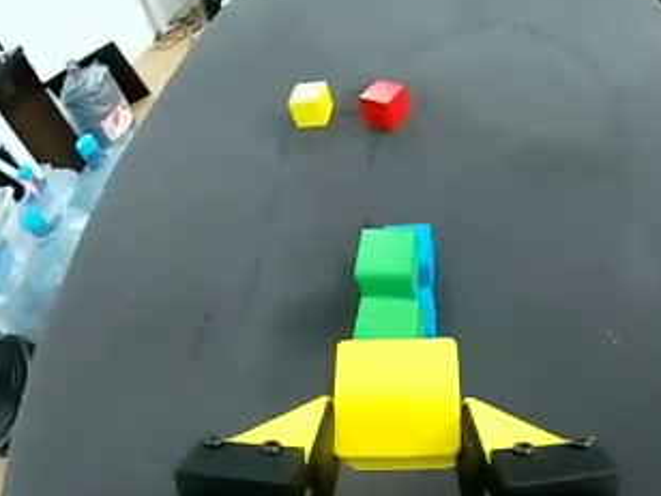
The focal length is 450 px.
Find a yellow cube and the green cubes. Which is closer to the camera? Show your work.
Yellow cube: at (393, 398), depth ≈ 10.3 cm
Green cubes: at (385, 269), depth ≈ 23.6 cm
Depths: 10.3 < 23.6
Answer: yellow cube
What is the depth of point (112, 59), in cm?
167.9
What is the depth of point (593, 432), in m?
0.218
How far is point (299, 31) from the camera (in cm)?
55.0
